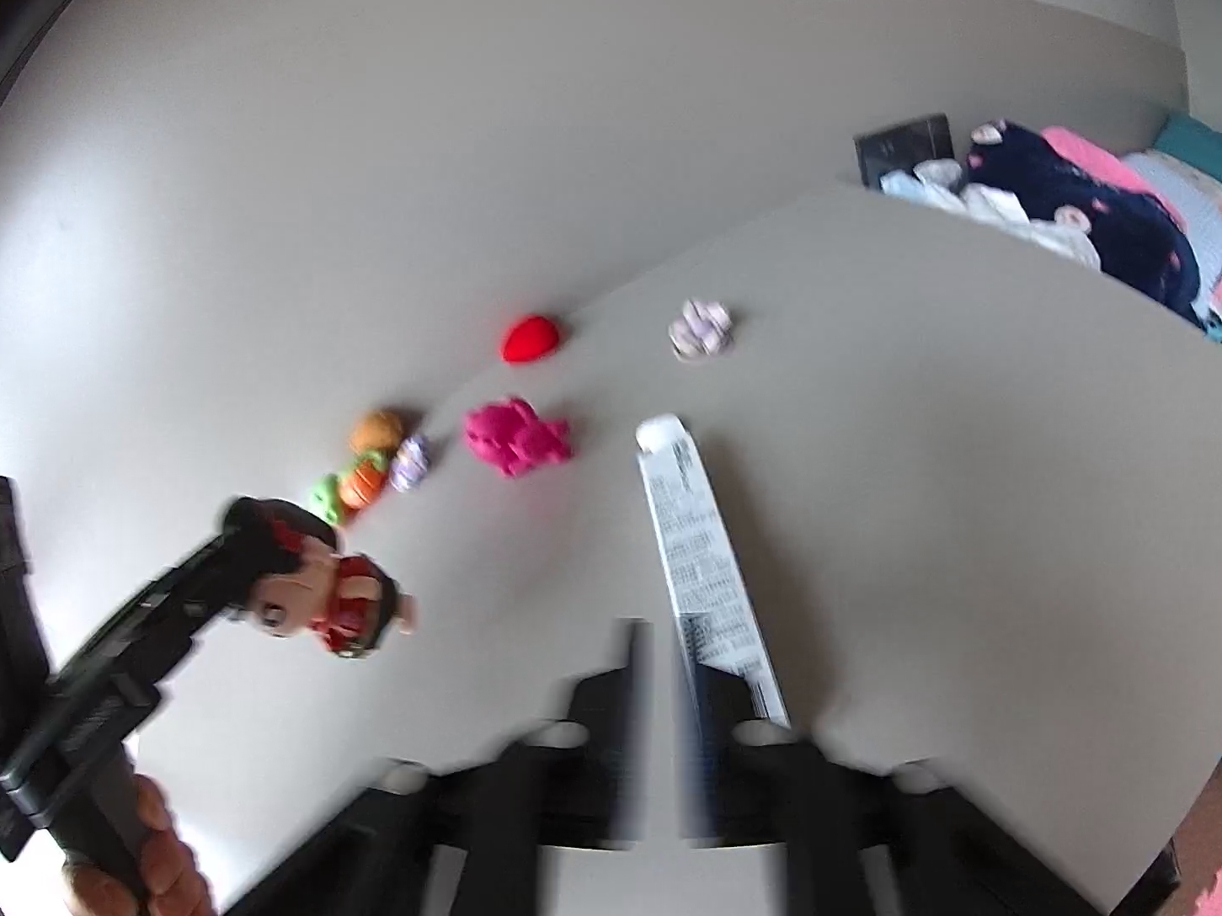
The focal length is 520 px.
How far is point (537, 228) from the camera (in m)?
0.35
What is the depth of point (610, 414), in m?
0.30
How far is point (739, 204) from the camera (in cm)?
41.1
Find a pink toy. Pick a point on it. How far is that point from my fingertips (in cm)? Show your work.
Where the fingertips would meet: pixel (666, 647), depth: about 12.9 cm
Pink toy: pixel (505, 434), depth: about 27.9 cm
Ahead = object depth - fingertip depth = 27.9 - 12.9 = 15.0 cm
Right of the fingertips: about -8.9 cm
Down from the fingertips: about -7.6 cm
Distance = sqrt(ahead^2 + right^2 + down^2) = sqrt(15.0^2 + (-8.9)^2 + (-7.6)^2) = 19.0 cm
